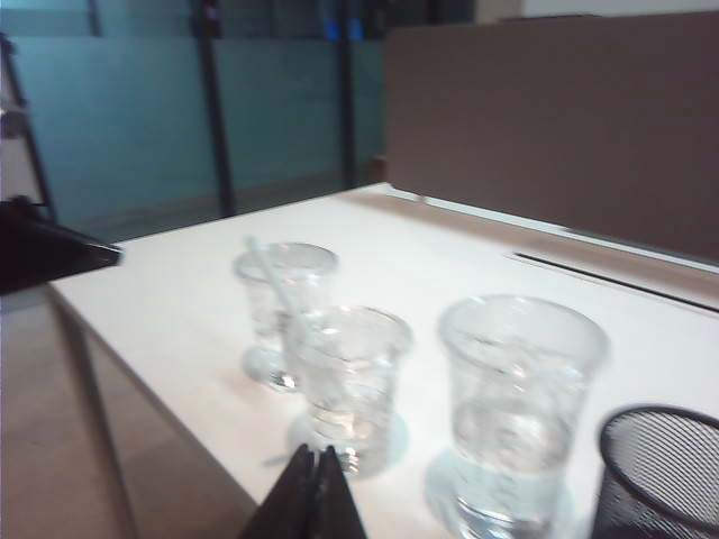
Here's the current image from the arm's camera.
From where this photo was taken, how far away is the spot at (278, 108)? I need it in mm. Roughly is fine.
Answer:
Close to 3491mm.
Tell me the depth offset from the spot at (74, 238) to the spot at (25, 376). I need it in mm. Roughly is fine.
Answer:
The spot at (25, 376) is farther by 1549mm.
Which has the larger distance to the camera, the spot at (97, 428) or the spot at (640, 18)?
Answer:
Farther: the spot at (97, 428)
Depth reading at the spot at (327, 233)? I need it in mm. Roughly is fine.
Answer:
It's roughly 939mm from the lens.
